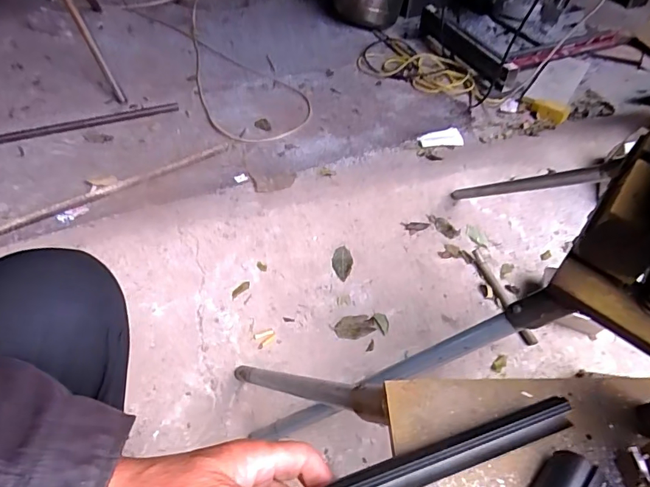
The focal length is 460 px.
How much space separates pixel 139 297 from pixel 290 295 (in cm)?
27.2

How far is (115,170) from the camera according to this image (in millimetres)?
1124

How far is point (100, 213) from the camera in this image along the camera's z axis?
0.989 m

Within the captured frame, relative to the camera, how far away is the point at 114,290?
40.6 centimetres

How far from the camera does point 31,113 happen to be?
1203mm

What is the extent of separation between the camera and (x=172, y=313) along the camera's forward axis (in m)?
0.814

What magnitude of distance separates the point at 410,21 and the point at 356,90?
2.299ft

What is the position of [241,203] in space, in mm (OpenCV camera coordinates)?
(-186, -89, 1017)

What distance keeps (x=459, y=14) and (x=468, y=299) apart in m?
1.486

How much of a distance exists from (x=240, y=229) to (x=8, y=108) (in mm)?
799

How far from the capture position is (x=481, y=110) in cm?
141.1

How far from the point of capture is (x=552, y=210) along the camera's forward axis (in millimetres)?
1069

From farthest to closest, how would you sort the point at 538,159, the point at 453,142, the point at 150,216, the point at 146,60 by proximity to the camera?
the point at 146,60 > the point at 453,142 > the point at 538,159 > the point at 150,216

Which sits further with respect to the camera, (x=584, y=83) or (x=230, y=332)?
(x=584, y=83)

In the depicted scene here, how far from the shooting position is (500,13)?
1882mm

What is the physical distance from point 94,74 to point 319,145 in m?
0.675

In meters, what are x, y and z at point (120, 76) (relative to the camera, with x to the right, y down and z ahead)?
(-0.613, -0.502, 1.372)

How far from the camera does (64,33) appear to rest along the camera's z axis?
1.424 metres

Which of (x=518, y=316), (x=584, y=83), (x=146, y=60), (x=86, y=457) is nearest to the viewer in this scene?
(x=86, y=457)

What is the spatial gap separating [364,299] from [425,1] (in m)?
1.405

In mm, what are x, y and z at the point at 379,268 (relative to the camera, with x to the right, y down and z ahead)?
(111, 50, 931)

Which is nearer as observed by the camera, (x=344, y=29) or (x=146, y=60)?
(x=146, y=60)

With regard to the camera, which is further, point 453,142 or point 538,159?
point 453,142
